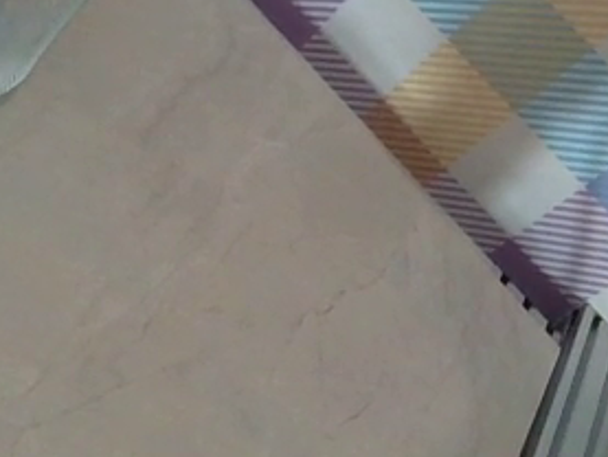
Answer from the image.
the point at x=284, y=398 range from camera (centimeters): 52.2
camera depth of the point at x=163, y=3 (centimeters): 64.9
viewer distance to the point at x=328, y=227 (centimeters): 62.9
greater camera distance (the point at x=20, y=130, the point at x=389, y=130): point at x=389, y=130
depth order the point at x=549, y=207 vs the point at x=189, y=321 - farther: point at x=549, y=207
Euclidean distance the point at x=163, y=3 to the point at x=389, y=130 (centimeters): 25.8
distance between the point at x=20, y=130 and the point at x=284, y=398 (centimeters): 22.2
